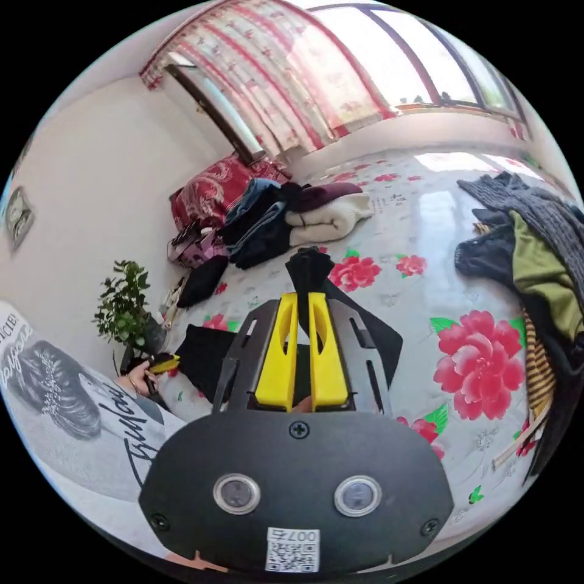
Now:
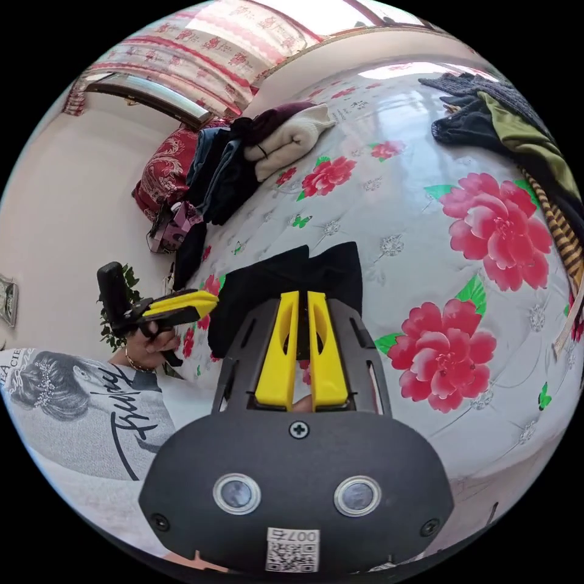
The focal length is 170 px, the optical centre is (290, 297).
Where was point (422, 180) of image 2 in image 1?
[430, 309]
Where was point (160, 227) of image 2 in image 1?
[185, 242]
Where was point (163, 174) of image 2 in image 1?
[205, 196]
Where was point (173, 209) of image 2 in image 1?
[202, 232]
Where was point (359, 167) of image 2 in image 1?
[382, 276]
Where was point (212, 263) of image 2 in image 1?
[224, 302]
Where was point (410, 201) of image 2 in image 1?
[415, 328]
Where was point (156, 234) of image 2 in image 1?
[178, 246]
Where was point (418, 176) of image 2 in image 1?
[429, 304]
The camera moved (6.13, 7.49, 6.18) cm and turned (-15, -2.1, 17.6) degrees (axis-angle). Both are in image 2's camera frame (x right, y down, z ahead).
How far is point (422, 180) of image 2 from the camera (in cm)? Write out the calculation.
Match in image 1: (430, 309)
Lens distortion: too large to triangulate
Depth by eye ~ 22.3 cm
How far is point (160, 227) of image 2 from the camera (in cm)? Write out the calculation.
Match in image 1: (185, 242)
Lens distortion: too large to triangulate
Depth by eye ~ 102.8 cm
